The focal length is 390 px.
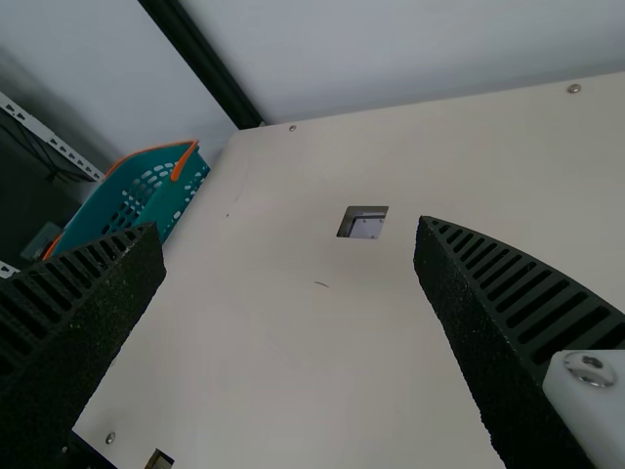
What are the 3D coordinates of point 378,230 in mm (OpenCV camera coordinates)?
(81, -5, 481)

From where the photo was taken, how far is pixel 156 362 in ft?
1.762

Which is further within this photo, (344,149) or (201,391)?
(344,149)

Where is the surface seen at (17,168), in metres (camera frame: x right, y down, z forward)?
(-0.850, -0.188, 1.088)

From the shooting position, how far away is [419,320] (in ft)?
1.275

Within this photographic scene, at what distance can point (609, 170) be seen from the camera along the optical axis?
37.9 cm

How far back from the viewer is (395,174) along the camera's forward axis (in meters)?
0.520

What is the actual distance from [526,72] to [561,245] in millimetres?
296

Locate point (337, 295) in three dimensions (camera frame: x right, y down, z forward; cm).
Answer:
(2.8, 7.3, 45.4)

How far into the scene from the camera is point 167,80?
0.851 meters

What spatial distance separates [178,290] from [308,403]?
1.015 ft

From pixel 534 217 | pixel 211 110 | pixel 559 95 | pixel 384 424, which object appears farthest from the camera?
pixel 211 110

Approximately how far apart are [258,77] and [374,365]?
1.906 feet

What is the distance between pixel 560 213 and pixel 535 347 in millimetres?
376

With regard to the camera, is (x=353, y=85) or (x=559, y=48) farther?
(x=353, y=85)

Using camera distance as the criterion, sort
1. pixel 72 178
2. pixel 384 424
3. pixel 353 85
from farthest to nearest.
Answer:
pixel 72 178, pixel 353 85, pixel 384 424

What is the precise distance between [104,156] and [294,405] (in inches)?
50.01

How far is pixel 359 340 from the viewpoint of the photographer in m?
0.408

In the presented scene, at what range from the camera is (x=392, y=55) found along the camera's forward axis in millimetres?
588

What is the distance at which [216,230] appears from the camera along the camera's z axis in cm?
65.1

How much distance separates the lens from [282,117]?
80.2 cm

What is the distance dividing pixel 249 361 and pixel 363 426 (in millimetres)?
165

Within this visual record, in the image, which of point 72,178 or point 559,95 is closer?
point 559,95
